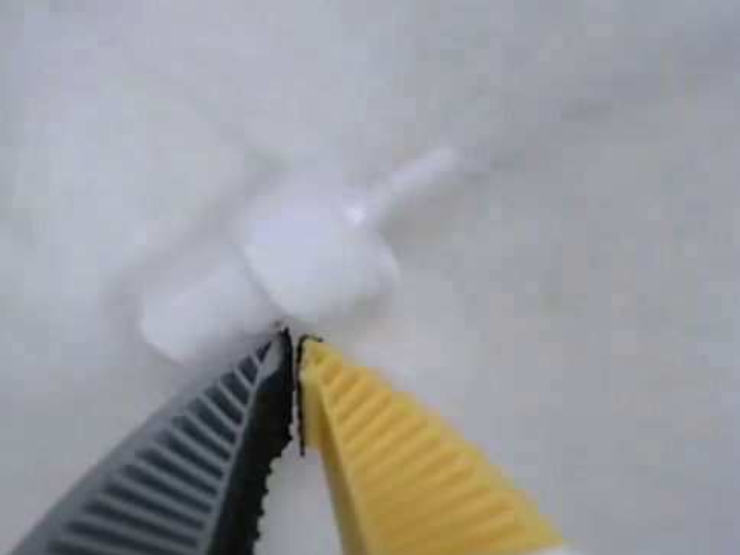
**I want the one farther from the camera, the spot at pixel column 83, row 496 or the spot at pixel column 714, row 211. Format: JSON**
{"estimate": "spot at pixel column 714, row 211"}

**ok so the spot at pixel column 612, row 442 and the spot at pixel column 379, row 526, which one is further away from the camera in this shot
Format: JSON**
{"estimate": "spot at pixel column 612, row 442"}

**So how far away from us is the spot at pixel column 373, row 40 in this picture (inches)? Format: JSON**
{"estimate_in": 4.8}

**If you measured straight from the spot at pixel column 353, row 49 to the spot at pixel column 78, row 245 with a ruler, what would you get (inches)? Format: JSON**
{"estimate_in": 2.5}

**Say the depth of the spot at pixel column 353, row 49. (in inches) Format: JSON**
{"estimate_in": 4.8}

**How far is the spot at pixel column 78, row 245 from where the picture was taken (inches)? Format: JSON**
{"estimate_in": 5.1}

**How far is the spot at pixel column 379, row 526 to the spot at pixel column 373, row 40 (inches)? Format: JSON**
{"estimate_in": 3.2}

